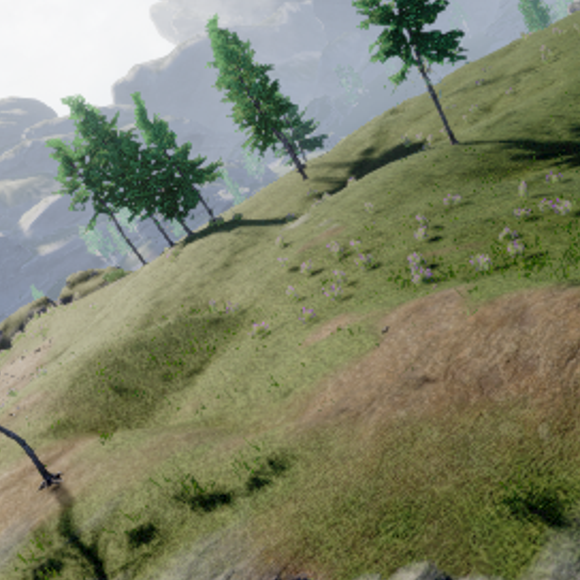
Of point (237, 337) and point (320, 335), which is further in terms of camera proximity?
point (237, 337)

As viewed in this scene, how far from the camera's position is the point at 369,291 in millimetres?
23045

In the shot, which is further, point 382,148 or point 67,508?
point 382,148

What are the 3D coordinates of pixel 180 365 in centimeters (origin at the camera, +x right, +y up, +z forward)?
(-396, -265, 2598)

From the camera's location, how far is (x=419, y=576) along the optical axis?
11.6 m

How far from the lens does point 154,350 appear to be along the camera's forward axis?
27162mm

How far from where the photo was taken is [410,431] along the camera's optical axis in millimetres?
14180

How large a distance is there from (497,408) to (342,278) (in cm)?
1217

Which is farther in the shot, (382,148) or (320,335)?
(382,148)

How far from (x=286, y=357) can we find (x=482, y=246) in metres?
7.74

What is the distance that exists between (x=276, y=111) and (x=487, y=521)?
1612 inches

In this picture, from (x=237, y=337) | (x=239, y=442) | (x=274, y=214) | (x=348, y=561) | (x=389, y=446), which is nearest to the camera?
(x=348, y=561)

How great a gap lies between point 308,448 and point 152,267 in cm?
3050

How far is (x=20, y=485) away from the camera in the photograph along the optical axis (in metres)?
20.8

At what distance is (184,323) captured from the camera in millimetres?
28741

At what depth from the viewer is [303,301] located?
2577 cm

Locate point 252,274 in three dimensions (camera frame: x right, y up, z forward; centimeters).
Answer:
(-167, 91, 3279)

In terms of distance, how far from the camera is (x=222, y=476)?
1602 centimetres

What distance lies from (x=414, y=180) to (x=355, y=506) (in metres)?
22.9

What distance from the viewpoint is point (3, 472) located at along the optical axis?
22181 mm

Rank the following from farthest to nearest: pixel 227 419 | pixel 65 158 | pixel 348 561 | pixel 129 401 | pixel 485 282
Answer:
pixel 65 158
pixel 129 401
pixel 227 419
pixel 485 282
pixel 348 561

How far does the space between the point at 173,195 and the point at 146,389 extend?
2537 cm

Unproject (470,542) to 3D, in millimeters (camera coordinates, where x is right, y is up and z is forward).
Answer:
(3029, -4122, 11649)
